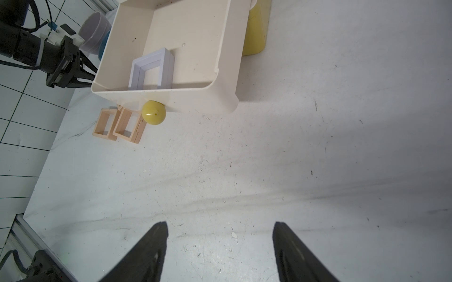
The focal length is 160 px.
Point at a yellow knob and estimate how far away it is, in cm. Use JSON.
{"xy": [154, 112], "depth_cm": 19.1}
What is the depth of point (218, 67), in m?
0.146
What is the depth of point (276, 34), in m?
0.271
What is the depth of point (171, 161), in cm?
29.3
